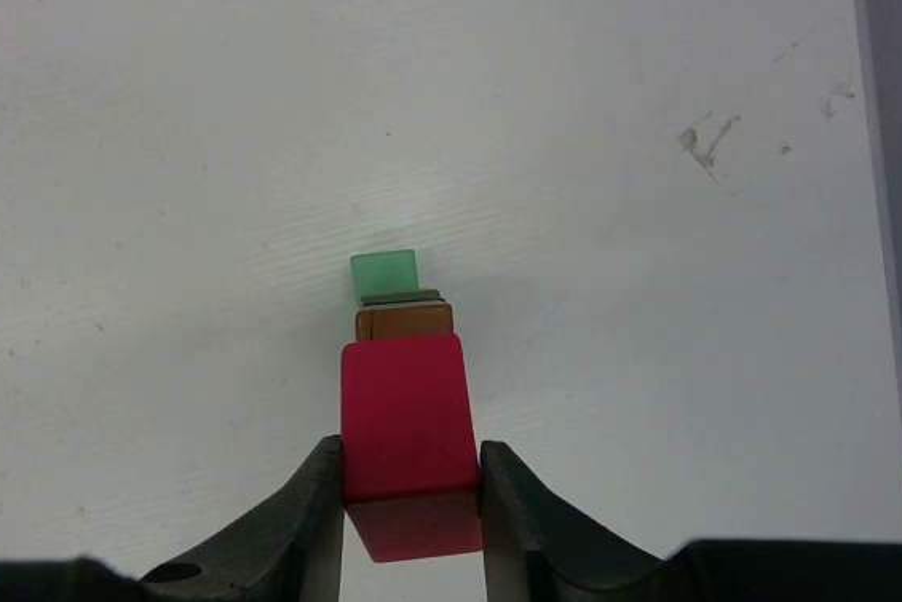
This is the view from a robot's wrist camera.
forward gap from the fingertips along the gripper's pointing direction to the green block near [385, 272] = 13.5 cm
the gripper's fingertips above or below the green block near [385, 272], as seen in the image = below
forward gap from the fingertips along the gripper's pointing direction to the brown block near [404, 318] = 4.7 cm
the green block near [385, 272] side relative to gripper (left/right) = left
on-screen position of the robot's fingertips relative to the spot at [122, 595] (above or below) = above
